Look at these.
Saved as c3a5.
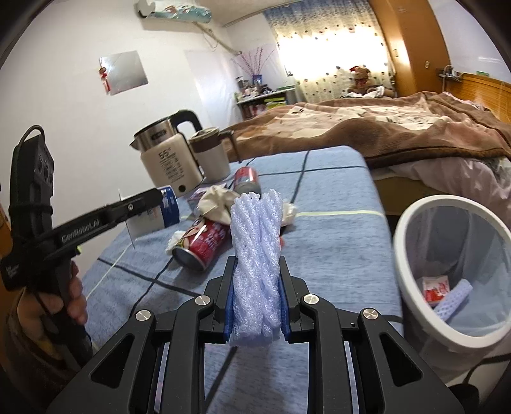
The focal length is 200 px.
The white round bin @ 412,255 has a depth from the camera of 230 millimeters.
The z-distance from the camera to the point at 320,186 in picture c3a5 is 334 millimeters.
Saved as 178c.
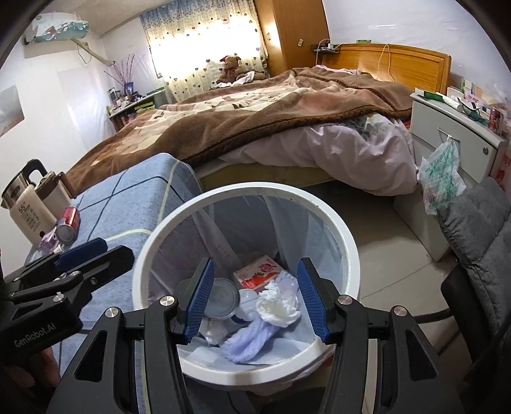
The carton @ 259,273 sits 308 millimeters from the camera.
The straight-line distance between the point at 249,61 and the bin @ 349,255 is 2752 millimeters.
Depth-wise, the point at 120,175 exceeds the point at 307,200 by 196 millimeters.
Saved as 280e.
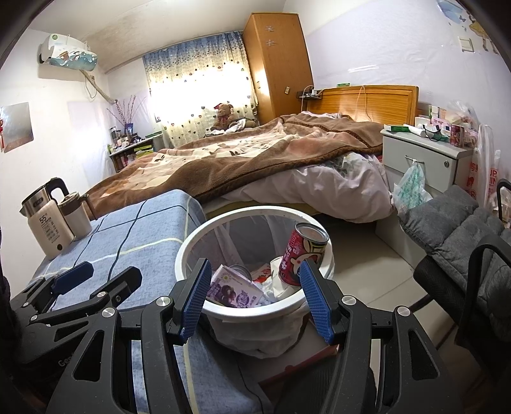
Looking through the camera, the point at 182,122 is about 2487 millimeters away.
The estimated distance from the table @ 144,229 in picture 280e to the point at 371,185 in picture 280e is 834 millimeters.
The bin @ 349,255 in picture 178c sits 169 millimeters from the camera.
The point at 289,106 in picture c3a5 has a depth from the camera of 1688 millimeters.
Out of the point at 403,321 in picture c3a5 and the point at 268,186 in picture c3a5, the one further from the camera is the point at 268,186 in picture c3a5.
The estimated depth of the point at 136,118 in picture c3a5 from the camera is 1190 millimeters.
